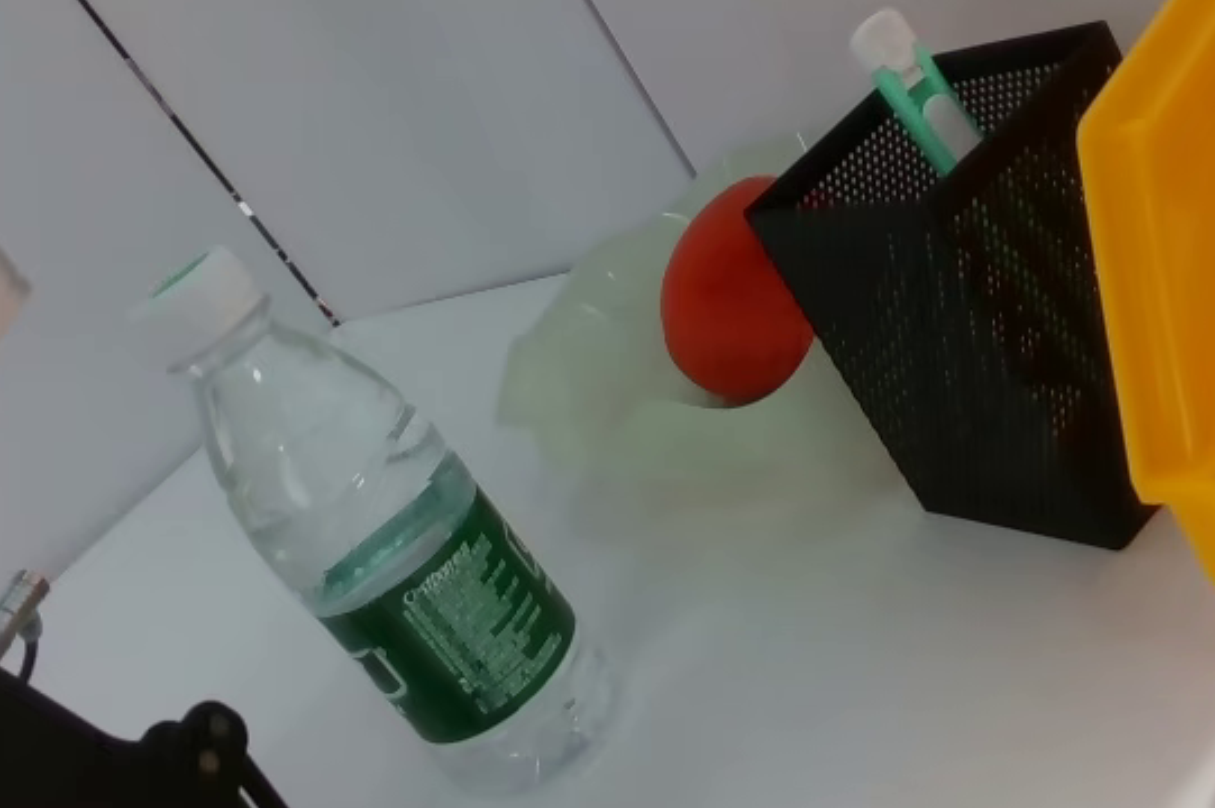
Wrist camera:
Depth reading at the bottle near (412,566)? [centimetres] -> The camera is separated from the bottle near (412,566) by 36.7 cm.
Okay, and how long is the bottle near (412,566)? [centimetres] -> From one end to the other, the bottle near (412,566) is roughly 17.7 cm.
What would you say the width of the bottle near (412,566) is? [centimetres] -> The width across the bottle near (412,566) works out to 5.8 cm.
